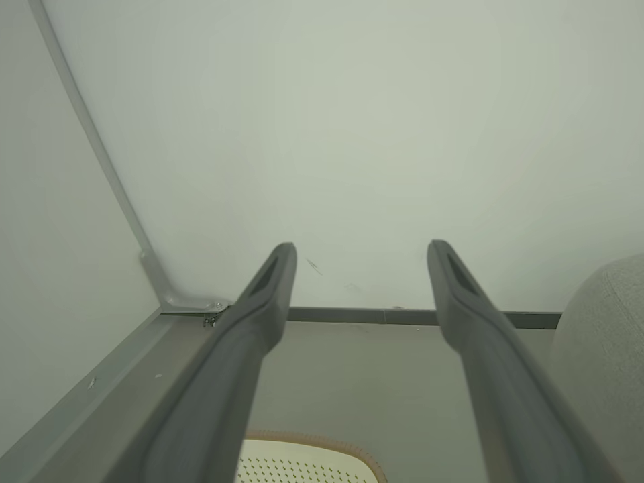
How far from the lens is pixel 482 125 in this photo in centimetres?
61.0

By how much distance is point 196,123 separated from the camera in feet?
2.664

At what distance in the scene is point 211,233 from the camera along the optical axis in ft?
3.130

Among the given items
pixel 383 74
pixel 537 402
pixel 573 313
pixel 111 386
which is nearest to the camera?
pixel 537 402

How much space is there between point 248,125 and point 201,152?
15.4 centimetres

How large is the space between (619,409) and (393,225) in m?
0.532

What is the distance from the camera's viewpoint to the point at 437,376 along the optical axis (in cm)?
71.8

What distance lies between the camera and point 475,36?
553 millimetres

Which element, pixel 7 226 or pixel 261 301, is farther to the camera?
pixel 7 226

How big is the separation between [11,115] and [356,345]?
36.72 inches

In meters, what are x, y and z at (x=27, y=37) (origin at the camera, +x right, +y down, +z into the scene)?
(-0.662, -0.460, 0.796)

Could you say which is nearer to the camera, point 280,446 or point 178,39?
point 280,446

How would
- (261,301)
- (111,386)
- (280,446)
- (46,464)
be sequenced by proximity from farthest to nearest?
(111,386)
(46,464)
(280,446)
(261,301)

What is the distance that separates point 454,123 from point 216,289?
0.812m

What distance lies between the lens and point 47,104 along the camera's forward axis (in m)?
0.831

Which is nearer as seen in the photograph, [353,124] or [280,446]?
[280,446]

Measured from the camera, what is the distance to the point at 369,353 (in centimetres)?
82.0

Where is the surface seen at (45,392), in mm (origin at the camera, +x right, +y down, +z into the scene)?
(-617, 337, 744)

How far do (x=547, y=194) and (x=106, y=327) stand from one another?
1.096 metres

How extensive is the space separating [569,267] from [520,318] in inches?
6.52

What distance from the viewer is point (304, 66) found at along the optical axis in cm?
67.1

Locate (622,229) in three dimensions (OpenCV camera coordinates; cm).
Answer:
(58.7, -2.6, 60.8)

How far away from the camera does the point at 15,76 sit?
2.523ft
